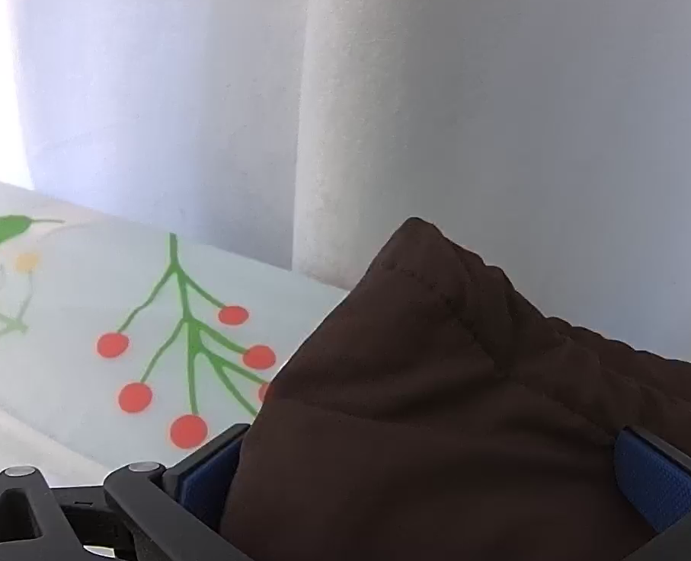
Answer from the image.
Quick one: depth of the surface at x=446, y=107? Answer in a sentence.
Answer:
The camera sees the surface at x=446, y=107 at a depth of 0.205 m.
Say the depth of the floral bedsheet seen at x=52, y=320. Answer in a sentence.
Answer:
The estimated depth of the floral bedsheet seen at x=52, y=320 from the camera is 0.194 m.
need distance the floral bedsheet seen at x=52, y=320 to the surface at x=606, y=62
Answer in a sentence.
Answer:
A string stretched from the floral bedsheet seen at x=52, y=320 to the surface at x=606, y=62 would measure 0.226 m.
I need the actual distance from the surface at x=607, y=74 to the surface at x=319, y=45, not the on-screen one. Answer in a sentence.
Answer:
Measured in 3D, the distance from the surface at x=607, y=74 to the surface at x=319, y=45 is 0.109 m.
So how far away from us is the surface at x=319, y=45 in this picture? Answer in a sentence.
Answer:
The z-distance from the camera to the surface at x=319, y=45 is 0.204 m.
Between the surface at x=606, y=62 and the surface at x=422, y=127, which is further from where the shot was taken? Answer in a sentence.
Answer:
Between the surface at x=606, y=62 and the surface at x=422, y=127, the one that lies farther from the camera is the surface at x=422, y=127.
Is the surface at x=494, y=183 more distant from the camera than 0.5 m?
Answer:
No
